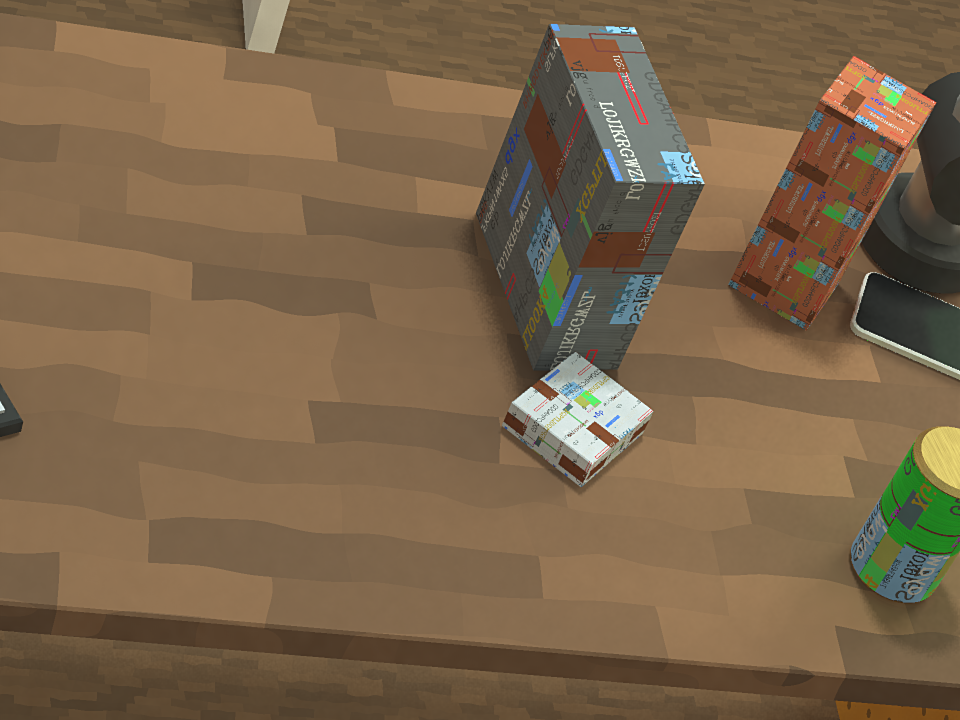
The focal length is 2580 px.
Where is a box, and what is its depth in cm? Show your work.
Pixel: (577, 418)
Endpoints: (534, 384), (620, 451)
Span in the image = √((620 − 534)² + (451 − 384)²) = 109 px
Actual span ≈ 7.7 cm
Distance from the camera = focal length × actual span ÷ span in the image = 2580 × 7.7 ÷ 109 = 182.3 cm
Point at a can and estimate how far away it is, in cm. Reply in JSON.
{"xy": [914, 522], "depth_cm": 175.3}
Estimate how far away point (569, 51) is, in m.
1.816
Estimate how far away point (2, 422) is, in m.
1.674
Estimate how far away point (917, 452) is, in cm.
174.2
